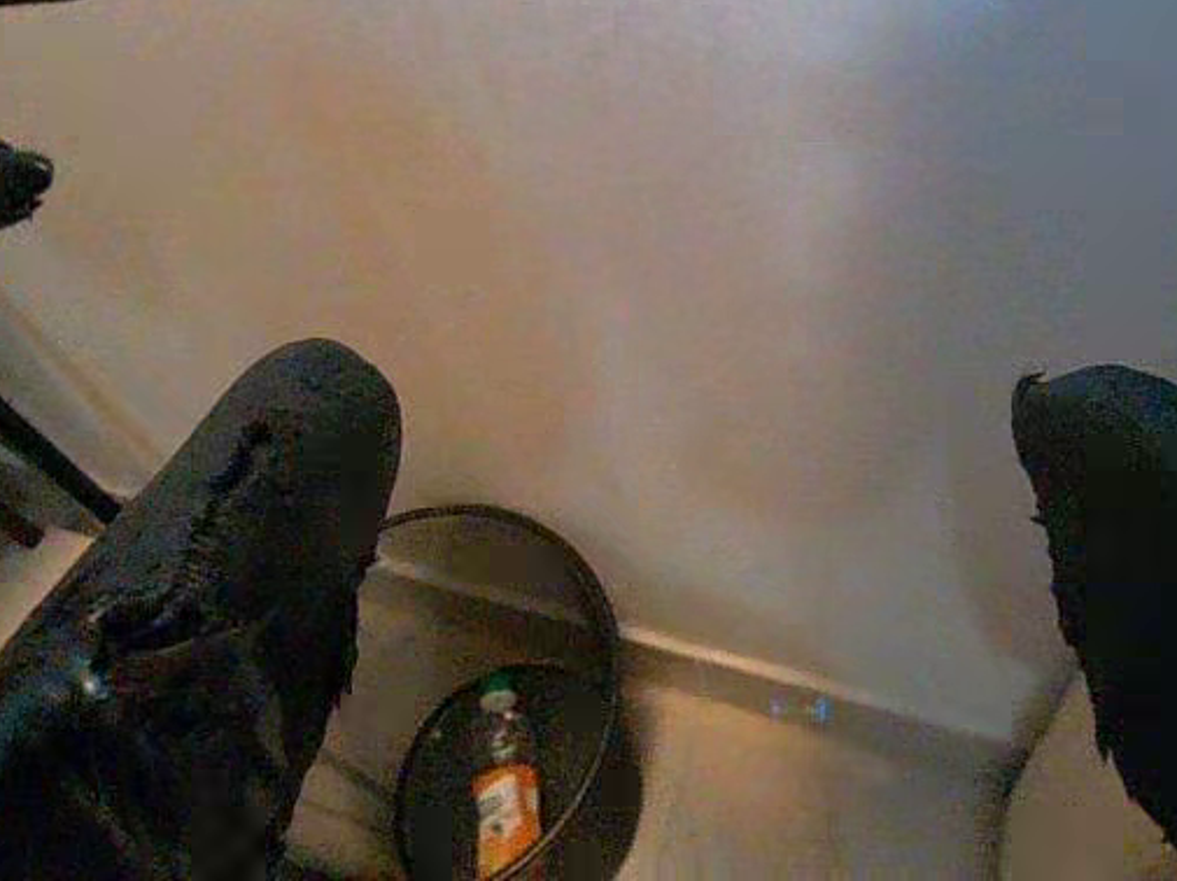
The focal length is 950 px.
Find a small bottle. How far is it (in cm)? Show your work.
Location: (506, 788)
Edge pixels: (476, 777), (534, 775)
Span in pixels = √((534 − 476)² + (777 − 775)²) = 58 px
Real span ≈ 5.2 cm
Depth = focal length × real span / span in pixels = 950 × 5.2 / 58 = 85.2 cm
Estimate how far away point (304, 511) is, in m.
0.077
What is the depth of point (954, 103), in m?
0.335
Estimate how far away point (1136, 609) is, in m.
0.081
